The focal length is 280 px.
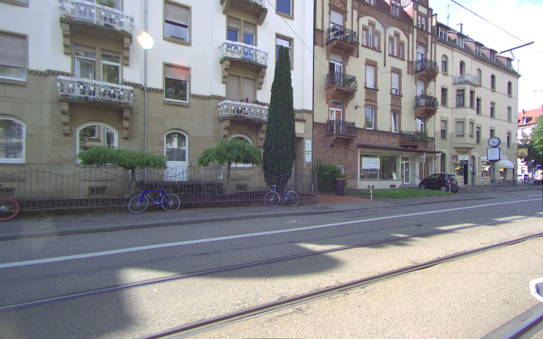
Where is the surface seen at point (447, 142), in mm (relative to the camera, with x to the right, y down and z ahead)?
(19447, -3095, 31158)

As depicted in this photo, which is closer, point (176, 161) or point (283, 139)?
point (283, 139)

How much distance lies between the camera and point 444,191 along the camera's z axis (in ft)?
67.5

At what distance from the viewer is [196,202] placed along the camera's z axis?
10.7 meters

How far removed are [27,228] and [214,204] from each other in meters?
5.65

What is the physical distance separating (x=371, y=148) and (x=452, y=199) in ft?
29.4

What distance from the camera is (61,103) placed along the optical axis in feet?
40.8

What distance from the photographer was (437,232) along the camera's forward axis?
6981 millimetres

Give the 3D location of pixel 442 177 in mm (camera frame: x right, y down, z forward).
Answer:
(14296, 462, 23558)

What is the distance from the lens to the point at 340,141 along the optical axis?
22.7 meters

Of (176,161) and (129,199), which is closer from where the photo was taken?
(129,199)

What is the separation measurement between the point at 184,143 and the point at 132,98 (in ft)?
11.7

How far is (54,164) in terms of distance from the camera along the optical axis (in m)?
13.0

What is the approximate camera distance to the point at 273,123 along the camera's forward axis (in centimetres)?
1325

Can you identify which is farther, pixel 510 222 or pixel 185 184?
pixel 185 184

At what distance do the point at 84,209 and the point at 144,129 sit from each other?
7.37m

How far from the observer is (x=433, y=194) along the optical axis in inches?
737

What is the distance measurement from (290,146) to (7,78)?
42.4ft

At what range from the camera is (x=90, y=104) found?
13.3 m

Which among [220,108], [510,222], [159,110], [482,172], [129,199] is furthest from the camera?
[482,172]

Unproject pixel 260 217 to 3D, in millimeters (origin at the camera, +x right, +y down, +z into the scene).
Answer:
(-428, 1500, 9358)

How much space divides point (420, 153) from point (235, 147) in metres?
22.2

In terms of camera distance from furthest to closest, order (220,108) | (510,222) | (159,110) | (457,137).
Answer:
(457,137) > (220,108) > (159,110) > (510,222)
